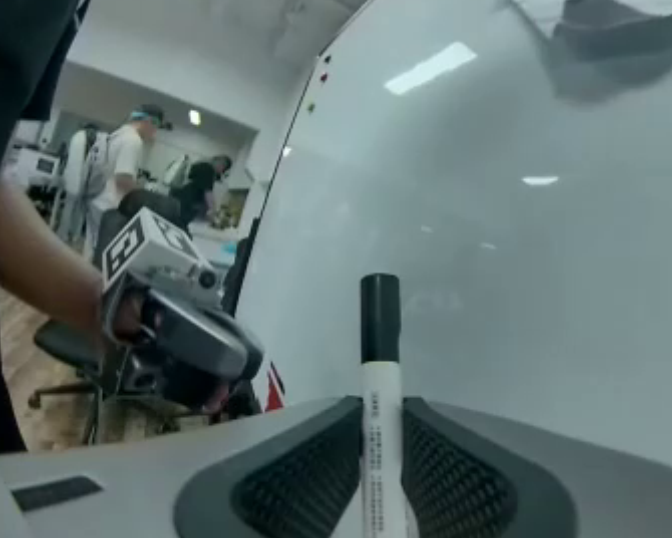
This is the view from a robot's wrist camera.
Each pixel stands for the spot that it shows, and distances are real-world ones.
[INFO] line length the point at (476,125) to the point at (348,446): 23.5 centimeters
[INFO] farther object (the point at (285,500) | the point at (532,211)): The point at (532,211)
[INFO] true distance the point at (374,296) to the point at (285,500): 7.7 centimeters
